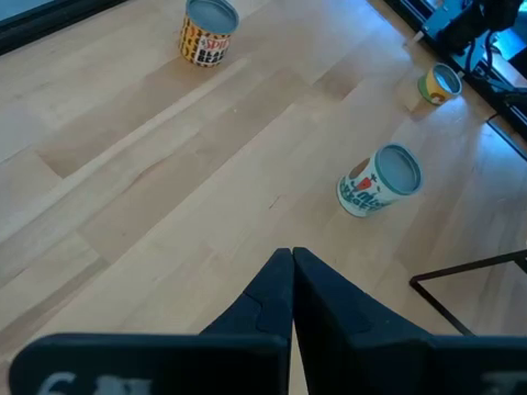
Horizontally speaking, does the small can at pixel <384, 179> need to move left or right to be in the middle of the image? left
Looking from the yellow-green can at pixel <211, 22> in the image, is the small can at pixel <384, 179> up or down? down
Which horizontal direction in the frame leads the small can at pixel <384, 179> to the yellow-green can at pixel <211, 22>? left
